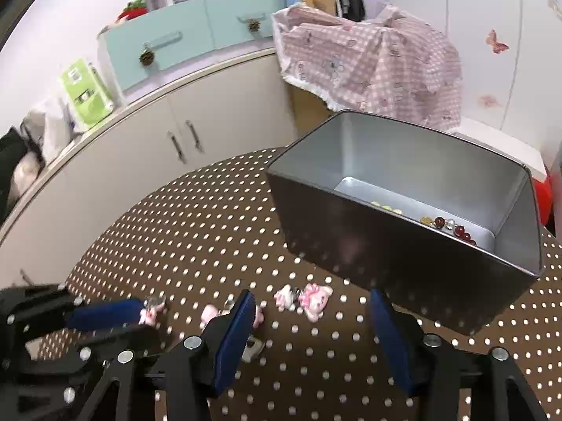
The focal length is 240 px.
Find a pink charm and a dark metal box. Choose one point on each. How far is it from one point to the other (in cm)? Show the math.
Pink charm: at (313, 300), depth ≈ 13.8 cm
Dark metal box: at (358, 160), depth ≈ 19.2 cm
Difference across the image ≈ 10.8 cm
Depth difference = 19.2 - 13.8 = 5.4 cm
Distance = √(difference across the image² + depth difference²) = √(10.8² + 5.4²) = 12.1 cm
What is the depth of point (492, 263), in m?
0.073
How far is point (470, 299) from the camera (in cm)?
9.4
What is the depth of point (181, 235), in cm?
19.5
